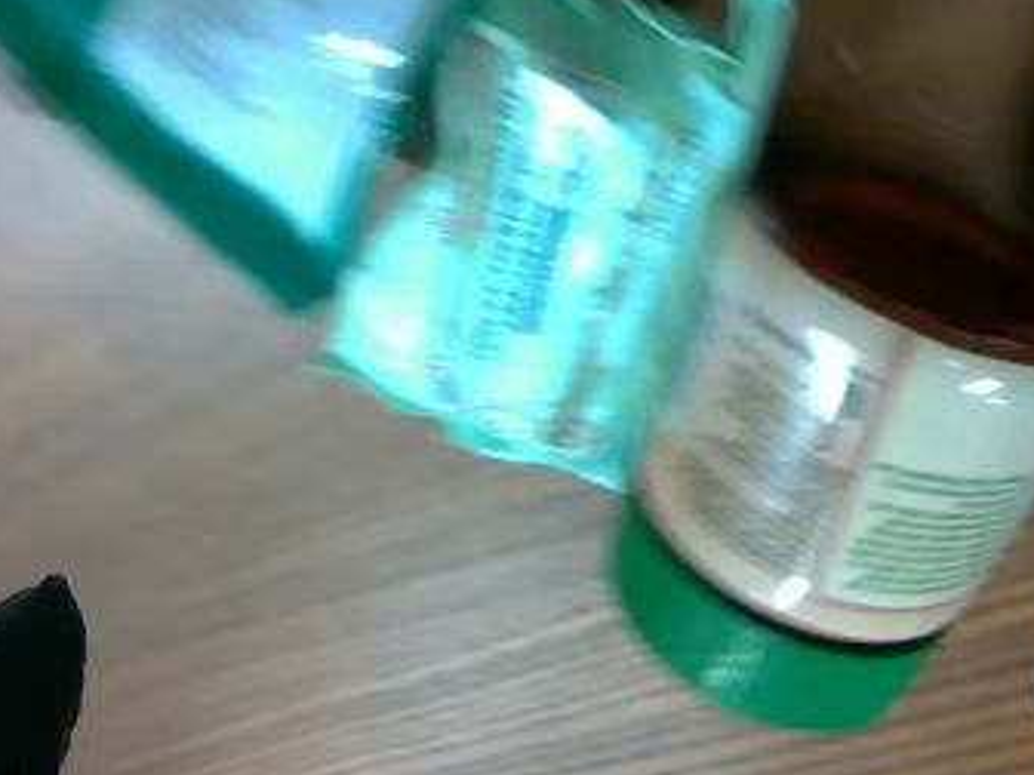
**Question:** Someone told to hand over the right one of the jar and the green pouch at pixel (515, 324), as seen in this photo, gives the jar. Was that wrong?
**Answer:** no

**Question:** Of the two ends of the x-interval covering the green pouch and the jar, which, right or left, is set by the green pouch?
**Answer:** left

